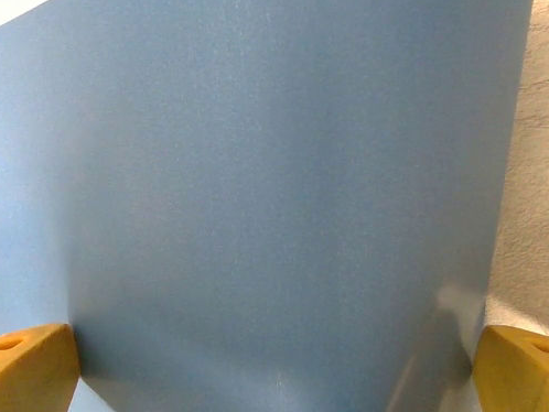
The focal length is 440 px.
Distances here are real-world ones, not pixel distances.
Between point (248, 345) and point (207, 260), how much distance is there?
0.013m

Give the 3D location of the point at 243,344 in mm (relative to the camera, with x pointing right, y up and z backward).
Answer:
(-4, -19, -61)

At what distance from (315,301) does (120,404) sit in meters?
0.059

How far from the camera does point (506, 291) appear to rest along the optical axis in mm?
104

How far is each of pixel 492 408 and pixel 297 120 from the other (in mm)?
78

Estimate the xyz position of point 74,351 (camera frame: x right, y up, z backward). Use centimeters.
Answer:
(-4.4, -3.2, -9.6)

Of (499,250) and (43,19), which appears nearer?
(43,19)

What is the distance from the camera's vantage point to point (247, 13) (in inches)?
1.90

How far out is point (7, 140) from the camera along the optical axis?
0.317ft

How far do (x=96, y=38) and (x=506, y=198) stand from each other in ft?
0.296

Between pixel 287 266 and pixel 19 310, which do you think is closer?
pixel 287 266

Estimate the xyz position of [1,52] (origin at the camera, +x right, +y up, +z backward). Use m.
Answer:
(-0.056, 0.032, -0.087)

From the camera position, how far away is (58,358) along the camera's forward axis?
0.090 m

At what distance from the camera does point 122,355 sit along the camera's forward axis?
0.084m

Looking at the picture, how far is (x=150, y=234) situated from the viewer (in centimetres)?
6.9

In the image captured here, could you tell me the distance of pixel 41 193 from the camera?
92 millimetres

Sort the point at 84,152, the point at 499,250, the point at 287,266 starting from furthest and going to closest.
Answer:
1. the point at 499,250
2. the point at 84,152
3. the point at 287,266

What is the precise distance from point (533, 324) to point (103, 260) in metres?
0.096

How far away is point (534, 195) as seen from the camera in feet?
0.312

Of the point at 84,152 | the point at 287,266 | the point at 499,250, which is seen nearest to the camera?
the point at 287,266

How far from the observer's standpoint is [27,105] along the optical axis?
0.086 meters

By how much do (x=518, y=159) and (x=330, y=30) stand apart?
0.226 feet

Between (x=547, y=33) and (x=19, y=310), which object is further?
(x=19, y=310)
